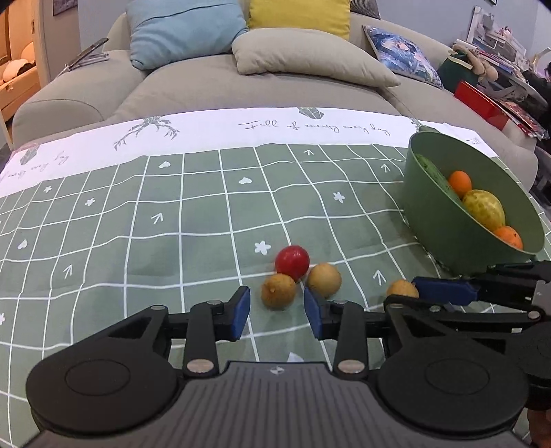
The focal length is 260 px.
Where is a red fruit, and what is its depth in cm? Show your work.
Location: (292, 263)
Endpoints: (277, 253), (308, 269)
Span in pixels = √((308 − 277)² + (269 − 253)²) = 35 px
Physical span ≈ 2.6 cm
Distance = focal length × physical span ÷ span in pixels = 260 × 2.6 ÷ 35 = 19.3 cm
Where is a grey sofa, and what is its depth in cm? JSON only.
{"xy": [193, 86], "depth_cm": 50.0}
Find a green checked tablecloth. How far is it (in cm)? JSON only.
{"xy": [138, 224], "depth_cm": 21.9}
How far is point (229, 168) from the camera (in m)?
0.297
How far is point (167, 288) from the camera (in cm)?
18.7
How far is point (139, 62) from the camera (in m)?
0.633
